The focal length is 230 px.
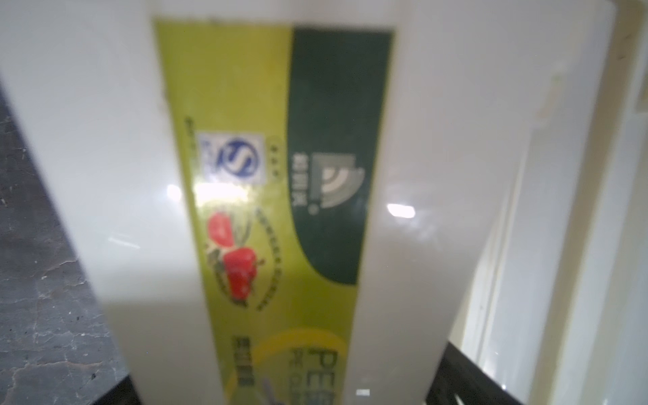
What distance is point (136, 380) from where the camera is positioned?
6.1 cm

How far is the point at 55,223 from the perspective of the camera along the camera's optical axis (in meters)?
0.20

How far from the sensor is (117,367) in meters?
0.21

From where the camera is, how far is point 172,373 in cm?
6.2

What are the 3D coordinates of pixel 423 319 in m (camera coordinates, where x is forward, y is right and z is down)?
(0.059, 0.028, 0.028)

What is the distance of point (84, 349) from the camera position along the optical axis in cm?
20.9

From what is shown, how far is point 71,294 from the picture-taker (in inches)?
8.00

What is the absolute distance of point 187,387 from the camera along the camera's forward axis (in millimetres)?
63

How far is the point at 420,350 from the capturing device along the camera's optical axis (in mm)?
62

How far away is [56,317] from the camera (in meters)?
0.20
